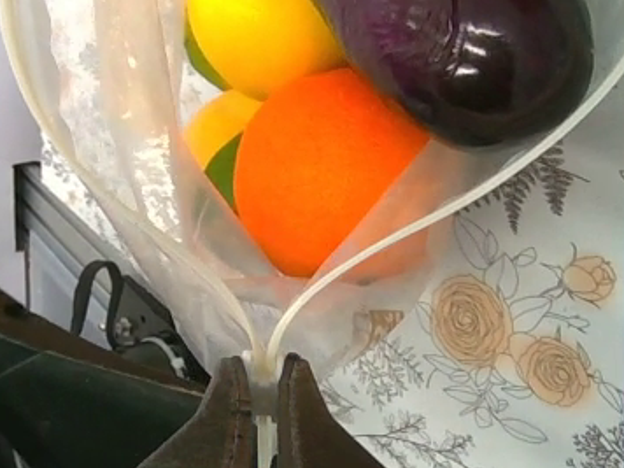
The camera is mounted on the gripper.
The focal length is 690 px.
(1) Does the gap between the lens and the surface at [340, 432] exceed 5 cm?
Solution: Yes.
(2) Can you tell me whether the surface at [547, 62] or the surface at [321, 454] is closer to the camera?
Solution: The surface at [321, 454].
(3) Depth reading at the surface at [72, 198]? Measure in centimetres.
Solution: 58.5 cm.
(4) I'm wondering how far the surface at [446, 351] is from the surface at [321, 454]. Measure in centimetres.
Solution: 21.9 cm.
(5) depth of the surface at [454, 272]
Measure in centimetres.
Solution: 29.1 cm.
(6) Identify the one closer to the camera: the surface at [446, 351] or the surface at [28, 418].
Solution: The surface at [28, 418].
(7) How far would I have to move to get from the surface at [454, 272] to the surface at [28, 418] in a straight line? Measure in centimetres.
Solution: 17.7 cm.
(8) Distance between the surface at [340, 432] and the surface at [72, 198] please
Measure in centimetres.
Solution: 53.3 cm.
